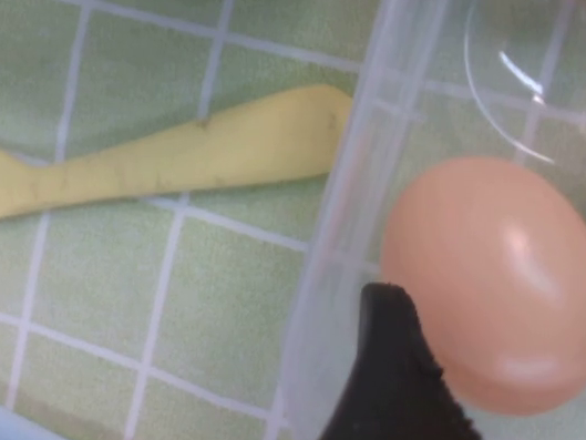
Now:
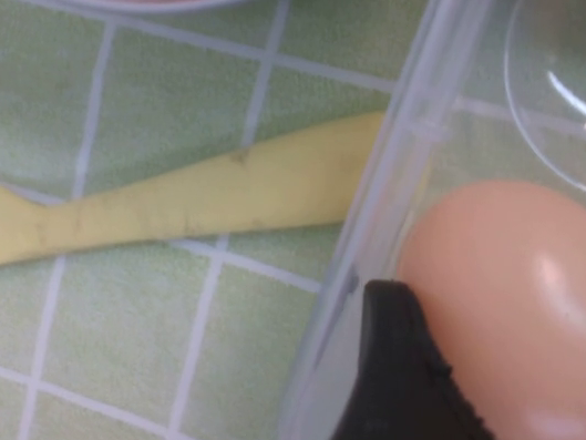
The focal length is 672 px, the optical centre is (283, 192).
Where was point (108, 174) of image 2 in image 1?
[85, 139]
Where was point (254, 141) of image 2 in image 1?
[209, 110]
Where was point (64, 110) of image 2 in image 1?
[47, 83]
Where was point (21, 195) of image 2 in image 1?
[11, 159]
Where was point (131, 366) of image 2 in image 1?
[107, 307]
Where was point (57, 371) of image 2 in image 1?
[44, 313]
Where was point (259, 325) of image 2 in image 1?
[216, 269]
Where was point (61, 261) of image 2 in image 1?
[46, 216]
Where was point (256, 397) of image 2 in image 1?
[214, 332]
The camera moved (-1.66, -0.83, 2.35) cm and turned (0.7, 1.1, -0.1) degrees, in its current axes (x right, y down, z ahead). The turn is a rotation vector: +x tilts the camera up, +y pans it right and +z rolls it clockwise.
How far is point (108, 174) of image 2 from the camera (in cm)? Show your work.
Same point in image 1: (85, 139)
Lens distortion: small
Corrected for the turn = (85, 139) rotated by (-0.7, -1.1, 0.1) degrees = (71, 147)
Parallax in x = 71 - 108 = -37 px
Pixels from centre = 71 - 283 = -212 px
Depth = (focal length * move right - pixels from centre * move ahead) / parallax = (672 * (-1.66) - (-212) * 2.35) / (-37) = (-1115.52 - (-498.2)) / (-37) = -617.32 / (-37) = 16.7 cm
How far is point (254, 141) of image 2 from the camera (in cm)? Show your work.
Same point in image 1: (209, 110)
Lens distortion: small
Corrected for the turn = (209, 110) rotated by (-0.7, -1.1, 0.1) degrees = (196, 118)
Parallax in x = 196 - 254 = -58 px
Pixels from centre = 196 - 283 = -87 px
Depth = (focal length * move right - pixels from centre * move ahead) / parallax = (672 * (-1.66) - (-87) * 2.35) / (-58) = (-1115.52 - (-204.45)) / (-58) = -911.07 / (-58) = 15.7 cm
